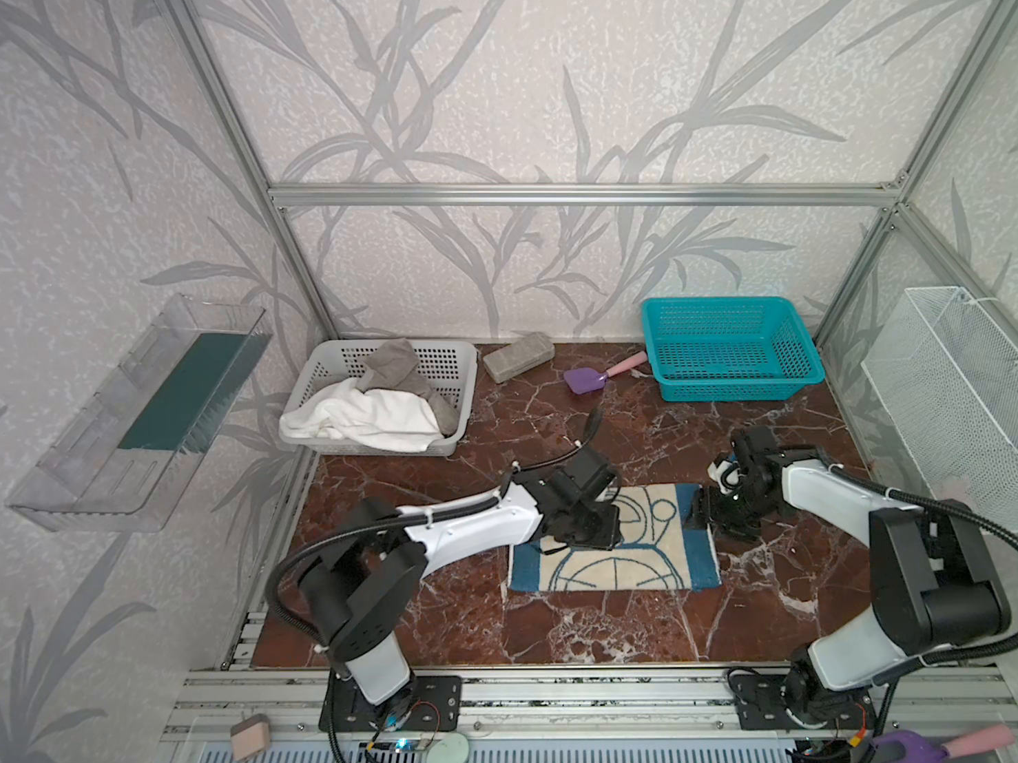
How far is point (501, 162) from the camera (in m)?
0.95
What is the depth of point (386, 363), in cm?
107.2
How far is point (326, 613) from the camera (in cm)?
46.2
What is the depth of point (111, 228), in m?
0.66
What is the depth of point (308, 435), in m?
0.94
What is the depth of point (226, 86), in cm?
82.9
